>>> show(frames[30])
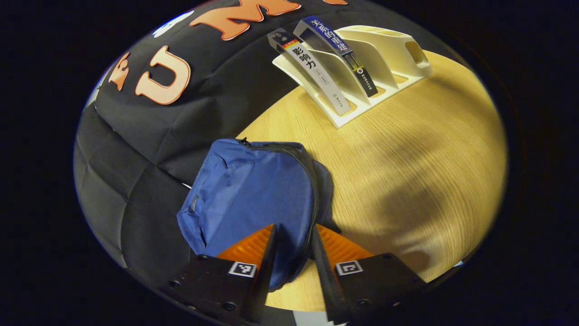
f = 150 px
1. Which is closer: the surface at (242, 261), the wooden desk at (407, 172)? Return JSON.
{"value": "surface at (242, 261)"}
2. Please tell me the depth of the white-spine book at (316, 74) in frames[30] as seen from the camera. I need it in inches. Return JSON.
{"value_in": 8}
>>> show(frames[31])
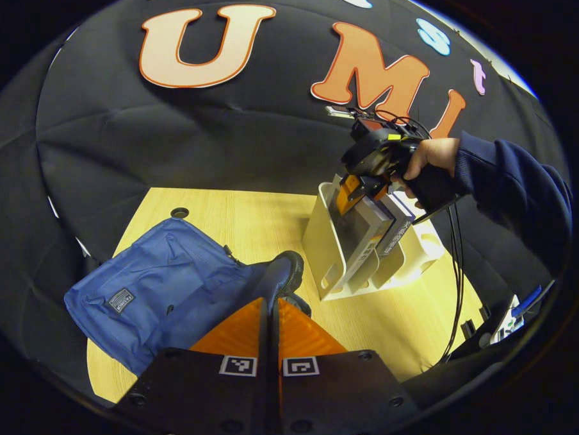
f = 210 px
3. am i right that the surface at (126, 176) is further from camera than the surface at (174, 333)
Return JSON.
{"value": true}
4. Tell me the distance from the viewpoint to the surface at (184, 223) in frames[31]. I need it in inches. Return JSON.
{"value_in": 15}
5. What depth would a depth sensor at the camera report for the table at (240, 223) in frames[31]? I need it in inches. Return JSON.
{"value_in": 23}
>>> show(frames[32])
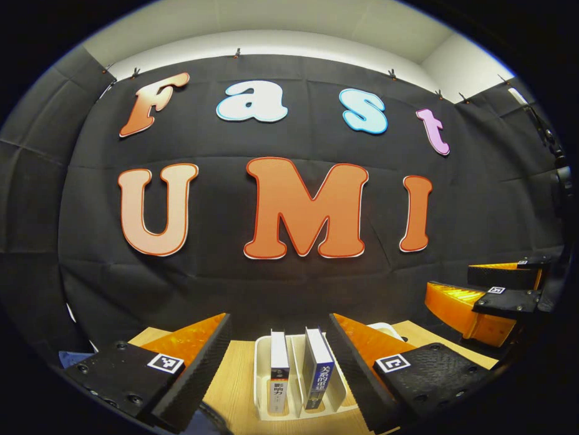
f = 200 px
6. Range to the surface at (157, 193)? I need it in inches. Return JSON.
{"value_in": 21}
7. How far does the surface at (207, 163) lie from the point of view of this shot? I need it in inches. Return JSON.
{"value_in": 22}
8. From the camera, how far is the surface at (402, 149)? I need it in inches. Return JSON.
{"value_in": 24}
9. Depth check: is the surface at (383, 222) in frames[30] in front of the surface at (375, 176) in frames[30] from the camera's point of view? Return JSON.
{"value": true}
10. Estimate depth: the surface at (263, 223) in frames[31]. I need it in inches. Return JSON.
{"value_in": 24}
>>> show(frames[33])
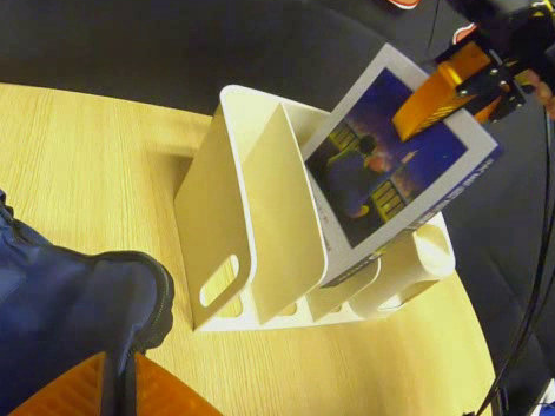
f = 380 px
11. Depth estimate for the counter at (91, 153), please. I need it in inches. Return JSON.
{"value_in": 19}
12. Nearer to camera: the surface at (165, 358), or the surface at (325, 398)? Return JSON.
{"value": "surface at (165, 358)"}
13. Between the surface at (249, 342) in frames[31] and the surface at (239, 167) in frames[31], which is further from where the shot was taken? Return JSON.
{"value": "surface at (239, 167) in frames[31]"}
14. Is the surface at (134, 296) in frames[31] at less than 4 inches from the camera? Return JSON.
{"value": false}
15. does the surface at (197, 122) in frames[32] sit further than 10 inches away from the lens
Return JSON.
{"value": true}
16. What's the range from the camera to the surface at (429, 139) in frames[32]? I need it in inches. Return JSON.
{"value_in": 25}
